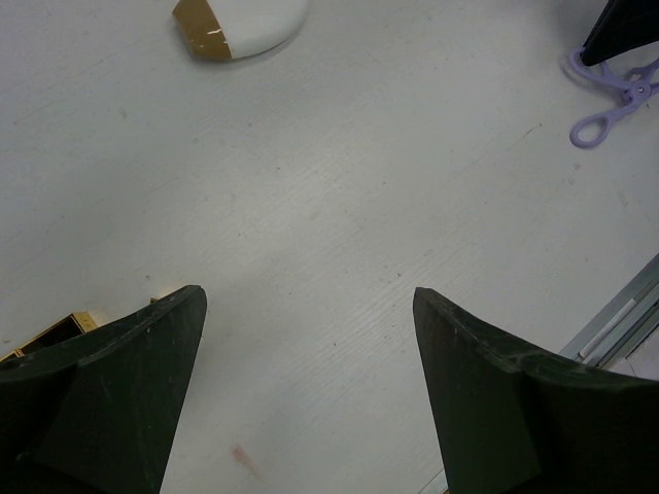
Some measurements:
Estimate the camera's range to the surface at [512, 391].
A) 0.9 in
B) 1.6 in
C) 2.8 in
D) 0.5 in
C)

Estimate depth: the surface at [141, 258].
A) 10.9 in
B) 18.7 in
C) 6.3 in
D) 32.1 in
A)

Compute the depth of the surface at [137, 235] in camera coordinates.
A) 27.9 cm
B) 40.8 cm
A)

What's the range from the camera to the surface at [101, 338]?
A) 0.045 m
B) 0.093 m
B)

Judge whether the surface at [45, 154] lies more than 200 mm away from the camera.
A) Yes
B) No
A)

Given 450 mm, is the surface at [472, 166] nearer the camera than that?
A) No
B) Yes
B)

